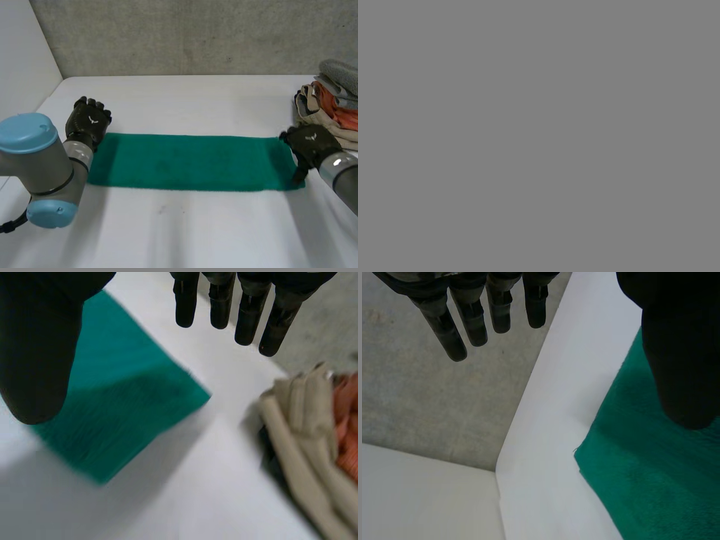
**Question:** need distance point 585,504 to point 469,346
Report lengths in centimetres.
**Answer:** About 50 centimetres

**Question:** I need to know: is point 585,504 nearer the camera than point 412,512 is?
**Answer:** Yes

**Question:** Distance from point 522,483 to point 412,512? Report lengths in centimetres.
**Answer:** About 22 centimetres

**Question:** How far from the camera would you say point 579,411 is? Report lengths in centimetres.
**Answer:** About 34 centimetres

